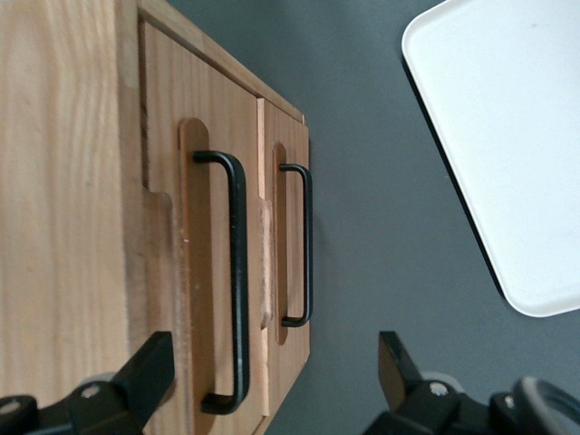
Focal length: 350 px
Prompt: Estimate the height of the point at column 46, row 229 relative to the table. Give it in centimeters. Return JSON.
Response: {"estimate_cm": 33.8}

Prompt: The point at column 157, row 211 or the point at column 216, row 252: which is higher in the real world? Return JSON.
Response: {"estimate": "point at column 157, row 211"}

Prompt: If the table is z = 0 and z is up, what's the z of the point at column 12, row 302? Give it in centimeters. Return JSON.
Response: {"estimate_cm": 33.8}

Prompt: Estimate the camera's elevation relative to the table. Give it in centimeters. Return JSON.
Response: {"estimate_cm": 46.9}

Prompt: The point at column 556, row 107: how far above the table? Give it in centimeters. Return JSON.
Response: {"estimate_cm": 0.0}

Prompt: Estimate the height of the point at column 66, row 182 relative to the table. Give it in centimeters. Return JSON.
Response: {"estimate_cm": 33.7}

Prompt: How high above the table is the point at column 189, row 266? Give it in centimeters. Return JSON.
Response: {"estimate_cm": 28.9}

